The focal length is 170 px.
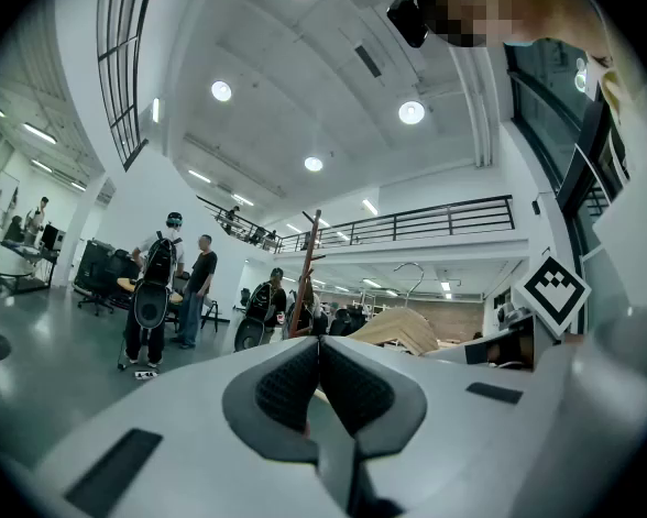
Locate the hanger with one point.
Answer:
(401,330)

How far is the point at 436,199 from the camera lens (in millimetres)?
3951

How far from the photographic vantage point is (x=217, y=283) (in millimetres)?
4237

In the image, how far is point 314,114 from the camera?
12.931ft

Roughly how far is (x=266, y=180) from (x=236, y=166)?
147.5 centimetres

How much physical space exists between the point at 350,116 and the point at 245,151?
398.1 centimetres

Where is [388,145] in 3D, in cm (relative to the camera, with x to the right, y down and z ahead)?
(211.1, -361.3, 450.7)

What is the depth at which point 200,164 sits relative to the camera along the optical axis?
225.35 inches

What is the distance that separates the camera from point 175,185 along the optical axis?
3.203 metres

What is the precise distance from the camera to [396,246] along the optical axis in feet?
12.313

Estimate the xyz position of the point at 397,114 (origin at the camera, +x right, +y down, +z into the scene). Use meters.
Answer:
(2.087, -3.983, 3.514)

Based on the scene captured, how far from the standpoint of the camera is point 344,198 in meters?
6.762

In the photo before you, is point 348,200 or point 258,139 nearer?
point 258,139

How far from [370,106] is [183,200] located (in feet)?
18.440

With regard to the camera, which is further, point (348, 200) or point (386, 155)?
point (348, 200)

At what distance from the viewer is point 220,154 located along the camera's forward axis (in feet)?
17.490

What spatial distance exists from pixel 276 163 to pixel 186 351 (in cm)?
651.4
